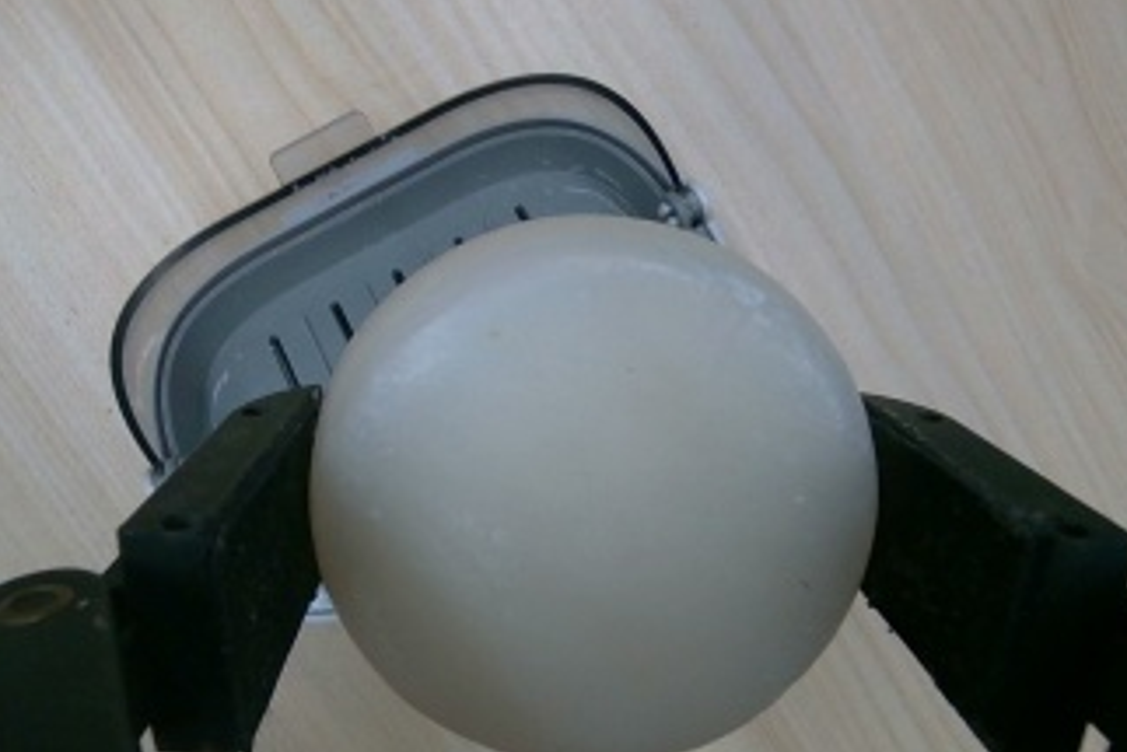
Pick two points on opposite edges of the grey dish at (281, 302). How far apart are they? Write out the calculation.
Actual size: about 15.4 cm
Edge pixels: (110, 360), (647, 121)
Apparent size = sqrt((647 - 110)^2 + (360 - 121)^2) = 588 px
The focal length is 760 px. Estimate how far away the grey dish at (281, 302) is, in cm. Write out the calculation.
Depth = focal length * actual size / apparent size = 760 * 15.4 / 588 = 19.9 cm
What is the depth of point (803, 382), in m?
0.082
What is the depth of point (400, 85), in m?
0.198
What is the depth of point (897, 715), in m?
0.225
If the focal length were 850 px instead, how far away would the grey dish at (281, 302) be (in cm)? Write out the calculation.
Depth = focal length * actual size / apparent size = 850 * 15.4 / 588 = 22.3 cm
